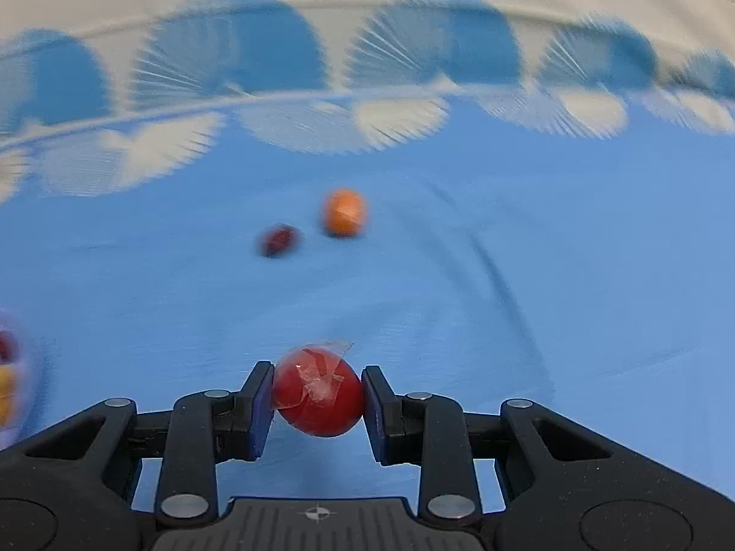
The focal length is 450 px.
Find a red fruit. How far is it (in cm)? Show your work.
Location: (317, 394)
Edges: (318, 347), (318, 436)
Span in the image = 436 - 347 = 89 px
Real span: about 2.7 cm
Depth = focal length * real span / span in the image = 450 * 2.7 / 89 = 13.7 cm
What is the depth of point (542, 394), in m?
0.244
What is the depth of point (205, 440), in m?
0.077
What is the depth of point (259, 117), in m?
0.573
